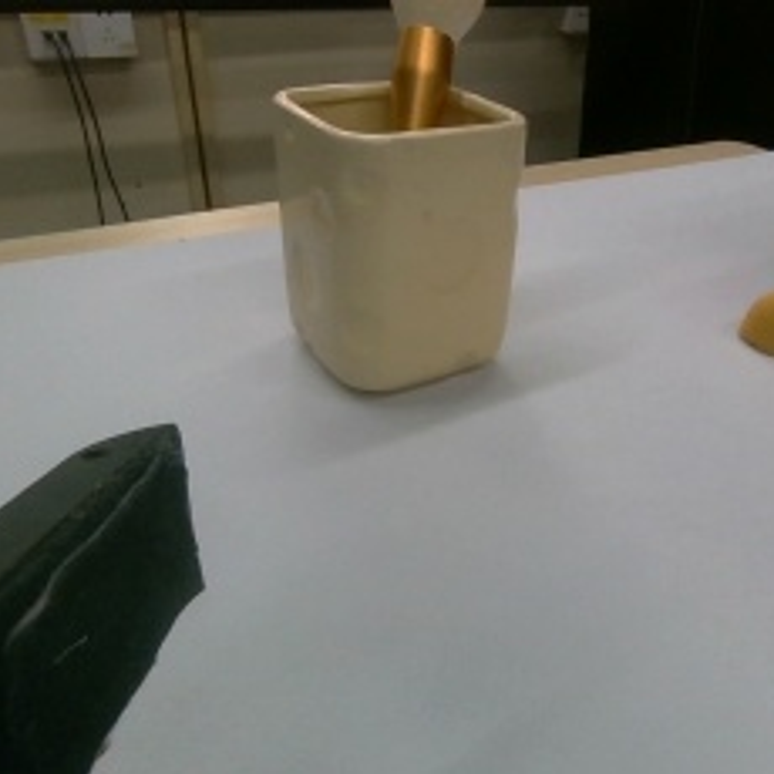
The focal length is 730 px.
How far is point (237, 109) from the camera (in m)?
1.456
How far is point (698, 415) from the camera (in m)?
0.311
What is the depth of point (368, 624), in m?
0.213
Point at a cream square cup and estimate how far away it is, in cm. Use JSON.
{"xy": [395, 196], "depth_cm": 25.6}
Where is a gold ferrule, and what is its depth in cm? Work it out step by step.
Pixel: (425, 45)
Opposite edges: (396, 76), (450, 84)
Apparent size = √((450 - 396)² + (84 - 76)²) = 55 px
Physical size ≈ 2.2 cm
Depth = focal length · physical size / apparent size = 730 · 2.2 / 55 = 29.2 cm
